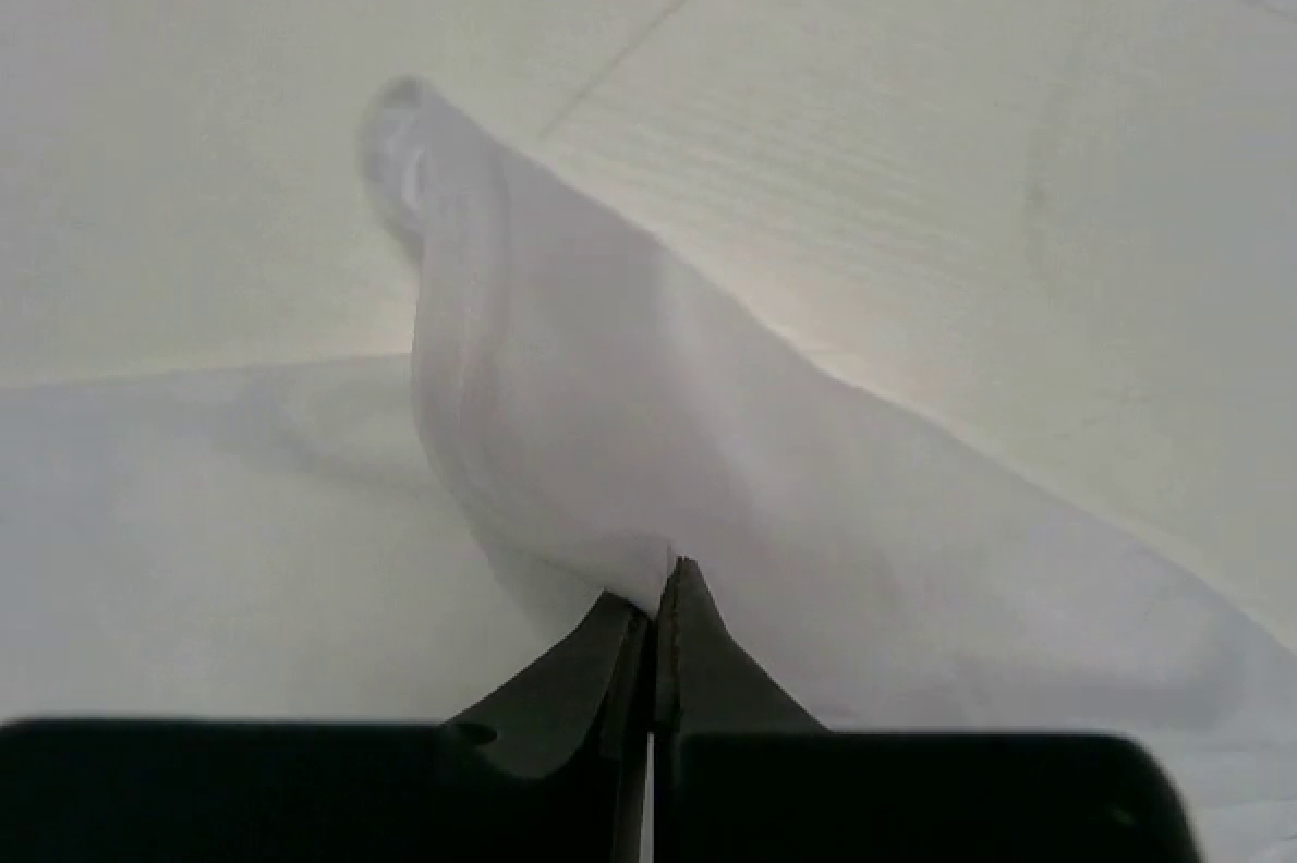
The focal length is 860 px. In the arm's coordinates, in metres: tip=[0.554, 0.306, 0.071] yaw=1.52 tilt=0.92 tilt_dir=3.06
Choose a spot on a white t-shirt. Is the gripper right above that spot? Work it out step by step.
White t-shirt: at (548, 321)
Going straight down, the gripper lands at: (662, 564)
Error right in the picture ≈ -0.027 m
Error up in the picture ≈ 0.057 m
Picture right, in the arm's axes = (cos(yaw), sin(yaw)) = (cos(1.52), sin(1.52)) = (0.051, 0.999)
Picture up, in the arm's axes = (-sin(yaw), cos(yaw)) = (-0.999, 0.051)
Move = error right · picture right + error up · picture up = -0.027 · (0.051, 0.999) + 0.057 · (-0.999, 0.051) = (-0.058, -0.024) m
New position = tip + move = (0.554, 0.306) + (-0.058, -0.024) = (0.496, 0.282) m
Length of the move = √((-0.058)² + (-0.024)²) = 0.063 m
Lined up (within 0.02 m)? 0.063 ≥ 0.02, so no
